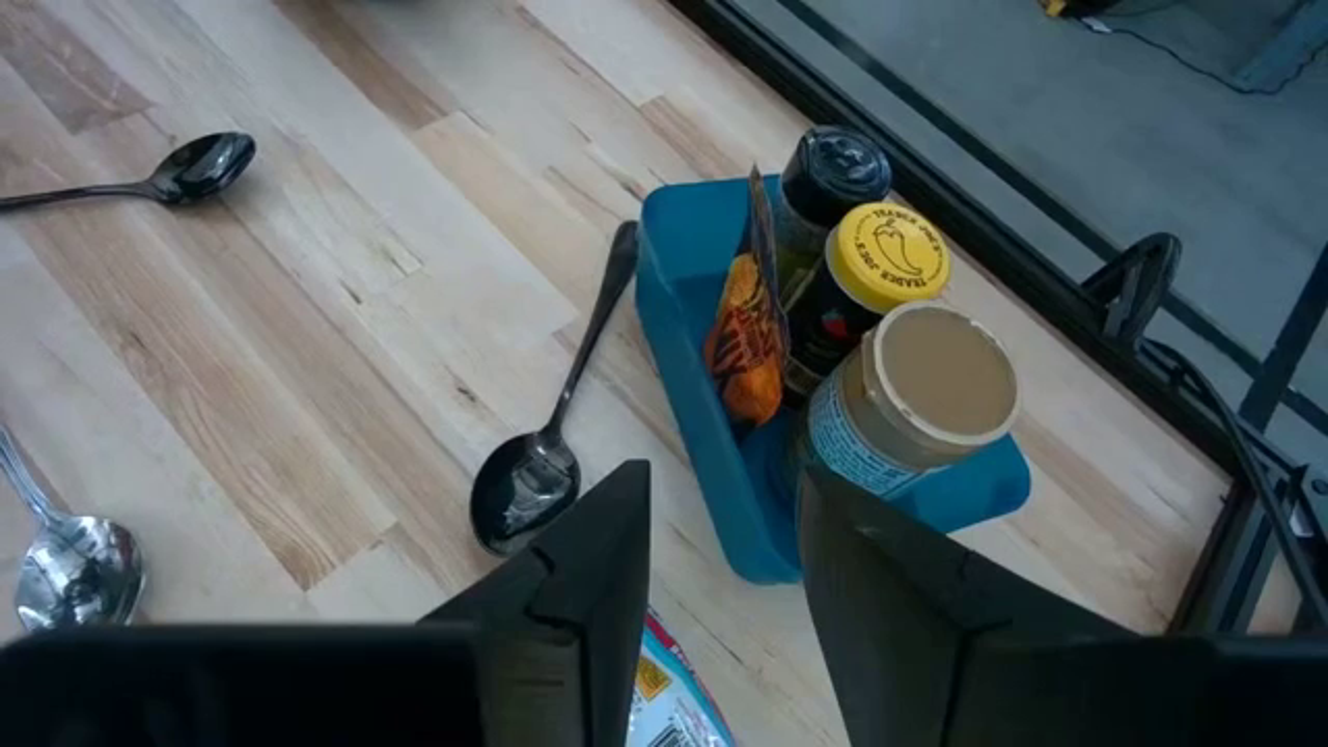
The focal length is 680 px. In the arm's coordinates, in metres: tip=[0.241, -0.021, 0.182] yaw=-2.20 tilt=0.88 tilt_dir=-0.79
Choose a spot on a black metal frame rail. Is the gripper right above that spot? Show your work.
Black metal frame rail: at (1225, 590)
Where the gripper would land: (598, 650)
Error right in the picture: about 0.320 m
Error up in the picture: about 0.035 m
Picture right, in the arm's axes = (cos(yaw), sin(yaw)) = (cos(-2.20), sin(-2.20)) = (-0.589, -0.808)
Picture up, in the arm's axes = (-sin(yaw), cos(yaw)) = (0.808, -0.589)
Move = error right * picture right + error up * picture up = 0.320 * (-0.589, -0.808) + 0.035 * (0.808, -0.589) = (-0.160, -0.279) m
Target = tip + move = (0.241, -0.021) + (-0.160, -0.279) = (0.081, -0.300) m
Distance to move = sqrt((-0.160)^2 + (-0.279)^2) = 0.322 m
Lined up (within 0.02 m)? 0.322 >= 0.02, so no
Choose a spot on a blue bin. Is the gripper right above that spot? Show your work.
Blue bin: at (694, 214)
Where the gripper would land: (598, 650)
Error right in the picture: about 0.031 m
Error up in the picture: about 0.195 m
Picture right, in the arm's axes = (cos(yaw), sin(yaw)) = (cos(-2.20), sin(-2.20)) = (-0.589, -0.808)
Picture up, in the arm's axes = (-sin(yaw), cos(yaw)) = (0.808, -0.589)
Move = error right * picture right + error up * picture up = 0.031 * (-0.589, -0.808) + 0.195 * (0.808, -0.589) = (0.139, -0.140) m
Target = tip + move = (0.241, -0.021) + (0.139, -0.140) = (0.380, -0.161) m
Distance to move = sqrt(0.139^2 + (-0.140)^2) = 0.197 m
Lined up (within 0.02 m)? 0.197 >= 0.02, so no
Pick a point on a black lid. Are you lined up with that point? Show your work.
Black lid: at (837, 173)
Where the gripper would land: (598, 650)
Error right in the picture: about 0.082 m
Error up in the picture: about 0.180 m
Picture right, in the arm's axes = (cos(yaw), sin(yaw)) = (cos(-2.20), sin(-2.20)) = (-0.589, -0.808)
Picture up, in the arm's axes = (-sin(yaw), cos(yaw)) = (0.808, -0.589)
Move = error right * picture right + error up * picture up = 0.082 * (-0.589, -0.808) + 0.180 * (0.808, -0.589) = (0.097, -0.172) m
Target = tip + move = (0.241, -0.021) + (0.097, -0.172) = (0.338, -0.193) m
Distance to move = sqrt(0.097^2 + (-0.172)^2) = 0.197 m
Lined up (within 0.02 m)? 0.197 >= 0.02, so no
